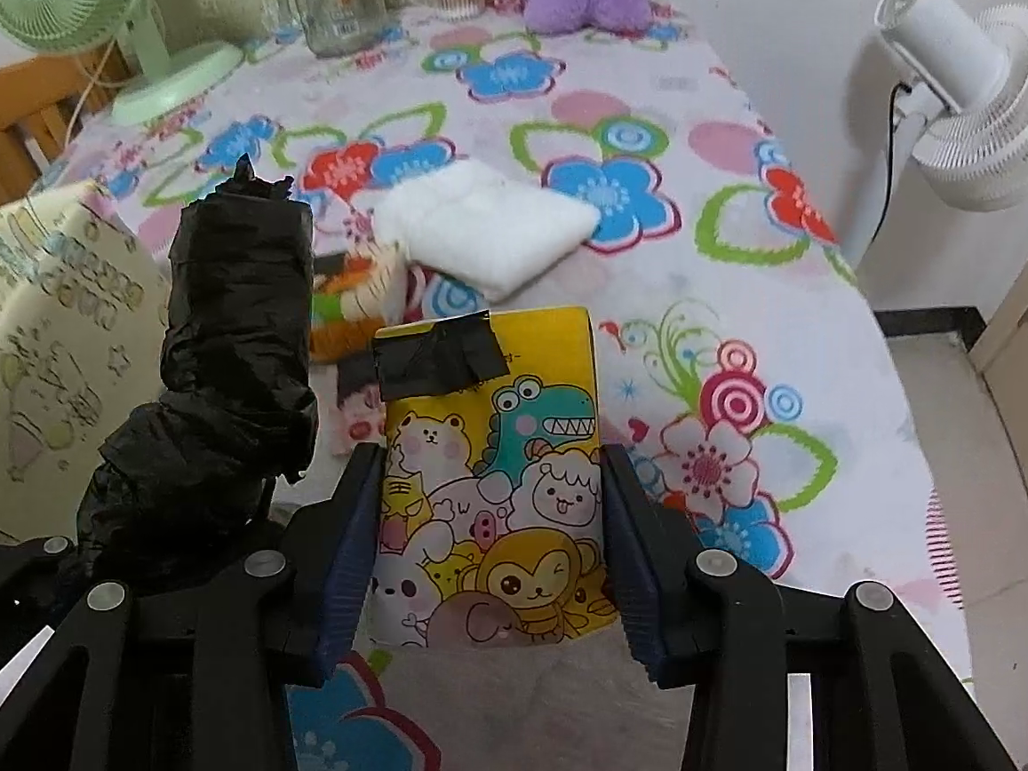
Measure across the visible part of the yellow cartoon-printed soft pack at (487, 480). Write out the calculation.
Actual size ≈ 4.4 cm
Endpoints: (382, 490), (598, 471)
Size in pixels = √((598 − 382)² + (490 − 471)²) = 217 px
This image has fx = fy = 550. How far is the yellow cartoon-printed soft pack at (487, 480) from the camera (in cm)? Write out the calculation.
Distance = focal length × actual size ÷ size in pixels = 550 × 4.4 ÷ 217 = 11.2 cm
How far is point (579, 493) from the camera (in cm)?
10.1
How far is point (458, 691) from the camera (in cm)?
14.1
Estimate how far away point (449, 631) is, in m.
0.095
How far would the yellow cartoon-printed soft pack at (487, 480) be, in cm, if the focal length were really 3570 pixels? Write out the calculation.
Distance = focal length × actual size ÷ size in pixels = 3570 × 4.4 ÷ 217 = 72.4 cm
